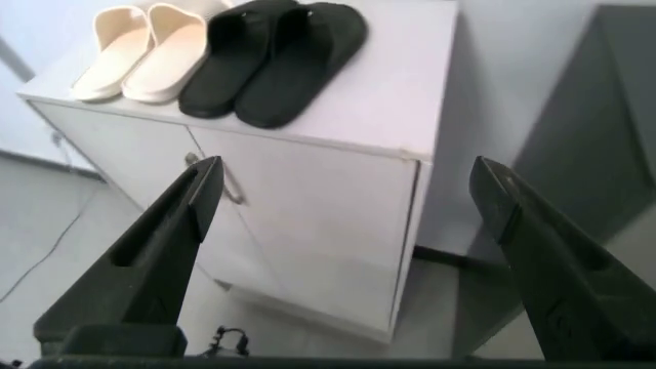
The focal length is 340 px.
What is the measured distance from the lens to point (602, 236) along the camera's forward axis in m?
0.316

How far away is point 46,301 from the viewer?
96.0 cm

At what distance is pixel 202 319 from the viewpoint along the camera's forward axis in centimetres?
88.0

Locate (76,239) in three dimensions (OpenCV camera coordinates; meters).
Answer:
(-0.797, 0.177, 1.053)

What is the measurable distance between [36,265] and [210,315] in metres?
0.616

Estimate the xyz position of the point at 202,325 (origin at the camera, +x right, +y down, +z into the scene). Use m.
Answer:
(-0.326, 0.372, 0.872)

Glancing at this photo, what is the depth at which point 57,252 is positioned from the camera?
1.037 metres

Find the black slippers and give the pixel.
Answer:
[273, 56]

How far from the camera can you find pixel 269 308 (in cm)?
87.8

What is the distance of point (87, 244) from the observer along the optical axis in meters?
1.039

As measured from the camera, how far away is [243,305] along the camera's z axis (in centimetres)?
88.8

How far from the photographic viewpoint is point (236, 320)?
869mm
